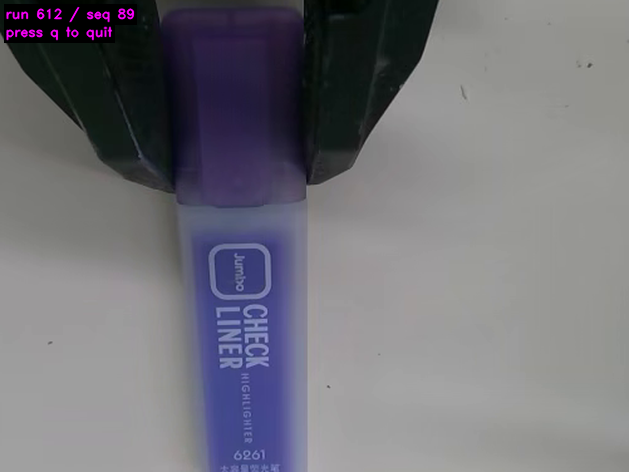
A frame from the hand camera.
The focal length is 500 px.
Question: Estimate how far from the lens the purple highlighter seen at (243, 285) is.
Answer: 3.7 inches

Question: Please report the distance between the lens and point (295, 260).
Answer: 3.7 inches

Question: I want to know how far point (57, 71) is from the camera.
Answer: 2.4 inches

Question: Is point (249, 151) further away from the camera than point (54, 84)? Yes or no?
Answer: Yes

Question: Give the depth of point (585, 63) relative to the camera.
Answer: 4.1 inches

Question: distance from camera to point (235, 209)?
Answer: 3.5 inches

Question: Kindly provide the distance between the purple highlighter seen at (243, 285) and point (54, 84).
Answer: 1.9 inches

